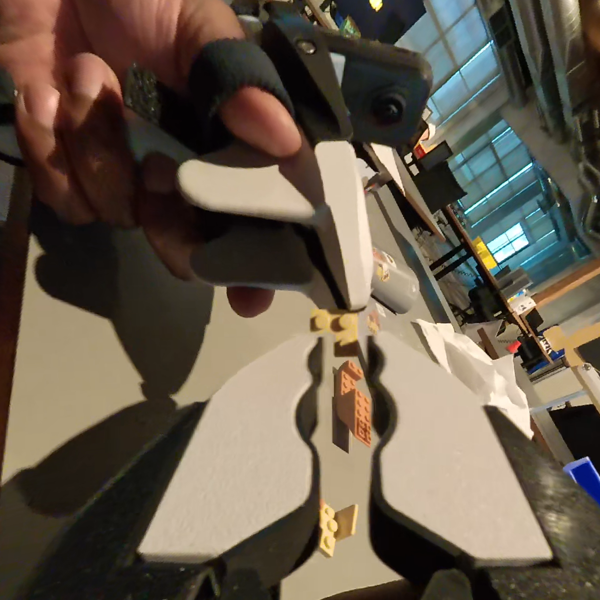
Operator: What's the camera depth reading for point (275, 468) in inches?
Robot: About 2.9 inches.
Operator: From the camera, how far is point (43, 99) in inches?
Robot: Close to 6.4 inches.
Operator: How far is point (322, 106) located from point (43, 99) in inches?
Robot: It's about 3.8 inches.
